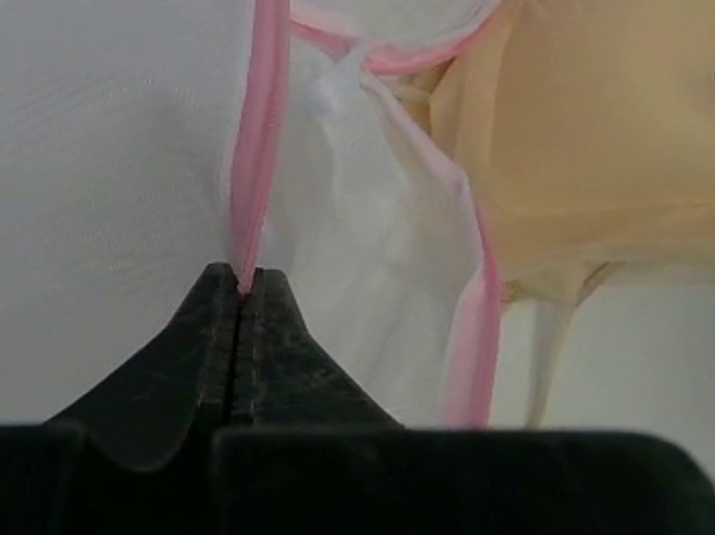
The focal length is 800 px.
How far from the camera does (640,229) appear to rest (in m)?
0.325

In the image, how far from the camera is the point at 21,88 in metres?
0.223

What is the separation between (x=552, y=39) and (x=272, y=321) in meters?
0.235

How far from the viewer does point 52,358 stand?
0.776 ft

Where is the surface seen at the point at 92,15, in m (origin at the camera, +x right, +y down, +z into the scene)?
(-0.079, -0.075, 0.226)

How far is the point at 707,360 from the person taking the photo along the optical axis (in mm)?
405

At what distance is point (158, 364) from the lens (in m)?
0.095

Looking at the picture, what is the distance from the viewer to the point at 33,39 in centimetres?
22.3

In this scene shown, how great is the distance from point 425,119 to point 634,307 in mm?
140

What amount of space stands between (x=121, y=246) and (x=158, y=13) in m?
0.071

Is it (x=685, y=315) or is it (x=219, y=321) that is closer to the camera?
(x=219, y=321)

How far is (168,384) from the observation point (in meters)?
0.088

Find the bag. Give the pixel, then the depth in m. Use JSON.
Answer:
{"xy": [50, 184], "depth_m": 0.229}

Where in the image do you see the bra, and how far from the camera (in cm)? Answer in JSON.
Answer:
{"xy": [640, 101], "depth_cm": 30.4}

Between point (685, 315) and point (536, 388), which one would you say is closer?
point (536, 388)

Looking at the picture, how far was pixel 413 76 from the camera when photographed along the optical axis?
31.5 centimetres

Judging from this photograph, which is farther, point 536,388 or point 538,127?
point 536,388

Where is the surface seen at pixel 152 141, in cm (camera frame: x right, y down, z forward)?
(-6.1, -3.7, 22.9)

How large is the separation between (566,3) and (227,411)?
0.270 meters
